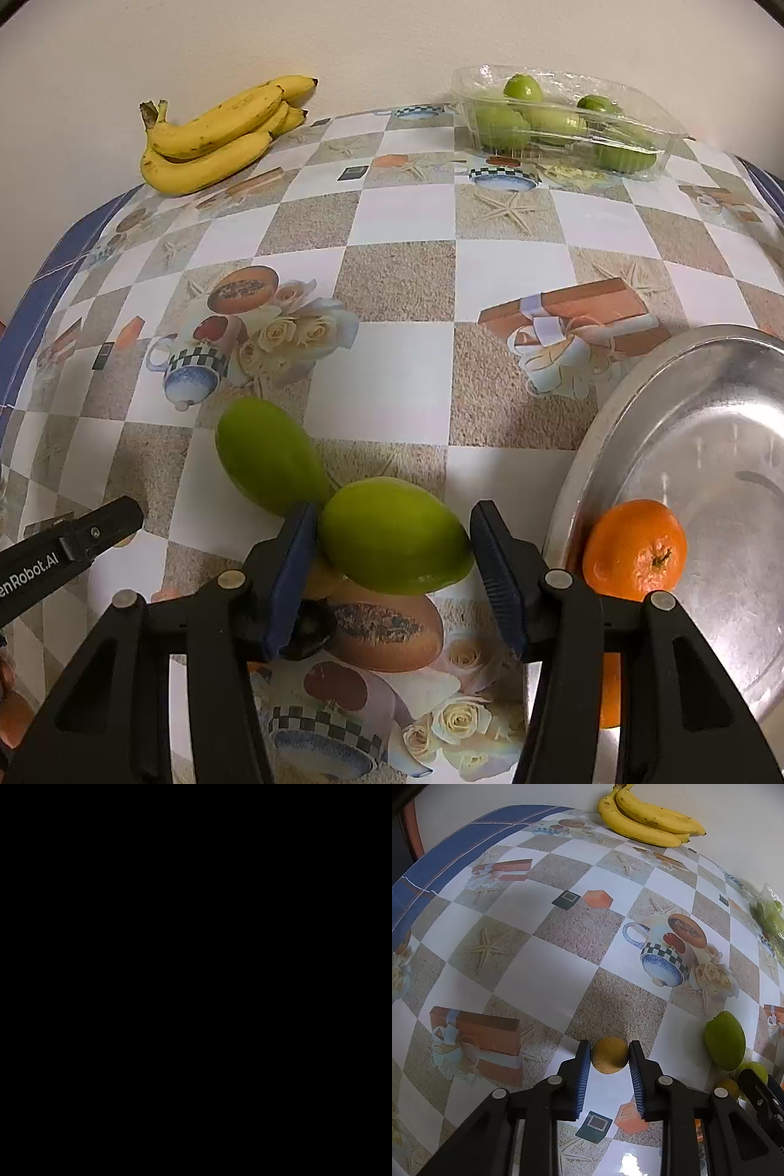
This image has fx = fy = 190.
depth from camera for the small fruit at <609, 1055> approximately 107 millimeters
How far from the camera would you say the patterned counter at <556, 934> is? approximately 160 millimeters
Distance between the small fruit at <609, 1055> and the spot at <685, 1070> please approximately 77 millimeters
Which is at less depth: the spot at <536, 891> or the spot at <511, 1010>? the spot at <511, 1010>
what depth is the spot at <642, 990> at approximately 149 millimeters
